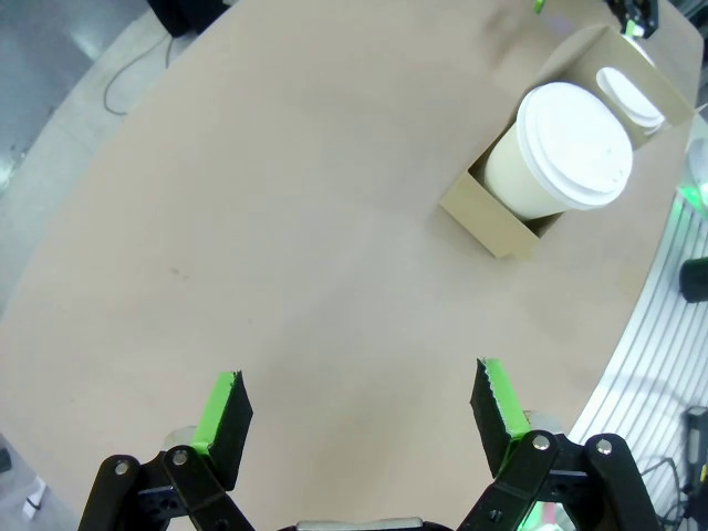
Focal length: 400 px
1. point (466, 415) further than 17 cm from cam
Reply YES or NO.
YES
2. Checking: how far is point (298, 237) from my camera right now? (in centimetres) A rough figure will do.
38 cm
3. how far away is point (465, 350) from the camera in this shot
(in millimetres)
378 mm
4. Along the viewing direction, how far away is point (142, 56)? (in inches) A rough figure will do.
52 in
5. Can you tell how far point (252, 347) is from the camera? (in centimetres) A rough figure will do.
37 cm
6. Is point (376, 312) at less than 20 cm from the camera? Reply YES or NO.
NO
